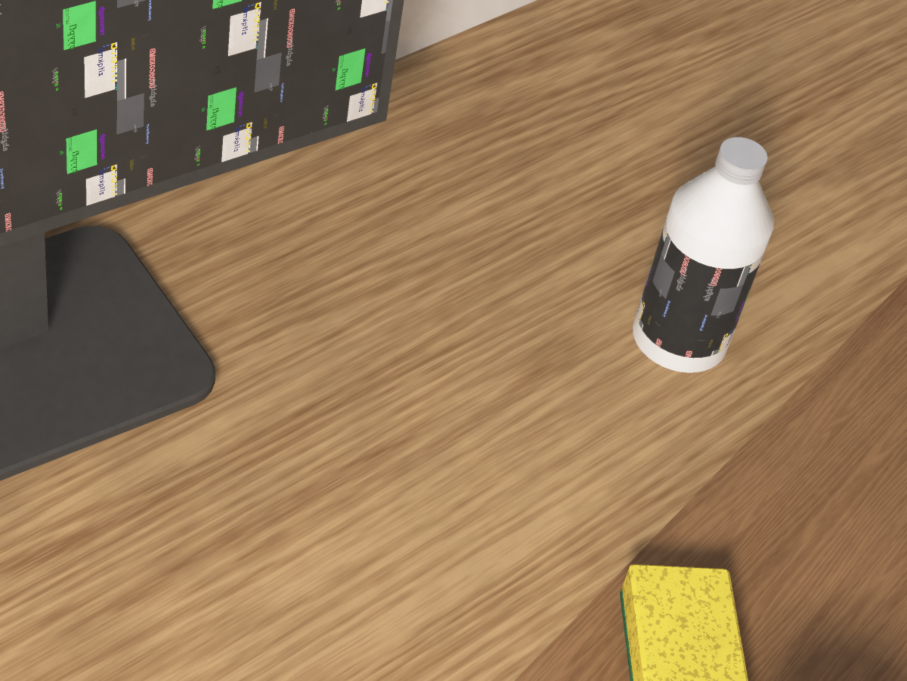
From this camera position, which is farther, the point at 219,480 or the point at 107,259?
the point at 107,259

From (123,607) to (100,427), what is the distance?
126mm

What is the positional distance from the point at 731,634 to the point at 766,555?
0.096 m

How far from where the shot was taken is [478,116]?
1.355m

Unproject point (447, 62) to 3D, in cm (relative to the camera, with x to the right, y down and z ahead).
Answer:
(-0.5, -21.9, 139.4)

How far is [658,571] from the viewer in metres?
1.050

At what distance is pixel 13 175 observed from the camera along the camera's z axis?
101.0cm

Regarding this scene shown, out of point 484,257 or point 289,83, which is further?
point 484,257

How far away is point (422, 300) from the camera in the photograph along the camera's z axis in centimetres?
121.6

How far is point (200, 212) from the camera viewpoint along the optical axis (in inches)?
48.96

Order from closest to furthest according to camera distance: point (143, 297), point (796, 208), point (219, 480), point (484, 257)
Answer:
point (219, 480), point (143, 297), point (484, 257), point (796, 208)

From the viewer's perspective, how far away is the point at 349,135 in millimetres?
1320

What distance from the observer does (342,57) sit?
1.101 metres

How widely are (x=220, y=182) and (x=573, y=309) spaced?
10.56 inches

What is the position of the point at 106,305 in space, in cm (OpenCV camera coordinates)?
(-22.7, -2.3, 115.9)

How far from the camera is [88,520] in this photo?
1.056 metres

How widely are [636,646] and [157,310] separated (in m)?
0.385

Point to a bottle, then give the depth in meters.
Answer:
(706, 262), 1.130 meters
